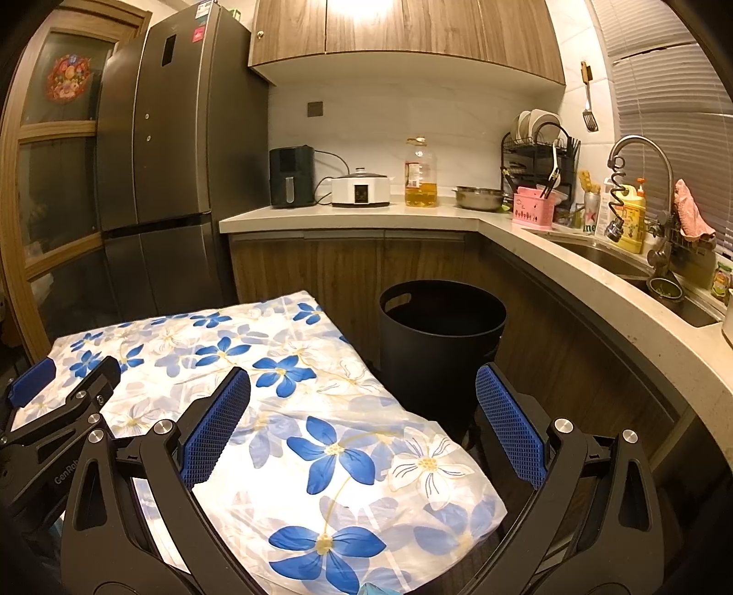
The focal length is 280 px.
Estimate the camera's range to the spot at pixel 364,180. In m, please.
Approximately 1.119 meters

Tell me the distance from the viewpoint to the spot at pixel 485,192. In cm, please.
Approximately 116.8 centimeters

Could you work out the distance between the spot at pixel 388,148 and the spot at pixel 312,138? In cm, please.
Approximately 41.5 centimeters

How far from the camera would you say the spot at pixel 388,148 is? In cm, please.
Approximately 134.3 centimeters

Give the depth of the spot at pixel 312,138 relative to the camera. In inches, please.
Approximately 52.6 inches

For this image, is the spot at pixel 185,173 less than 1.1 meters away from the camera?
Yes

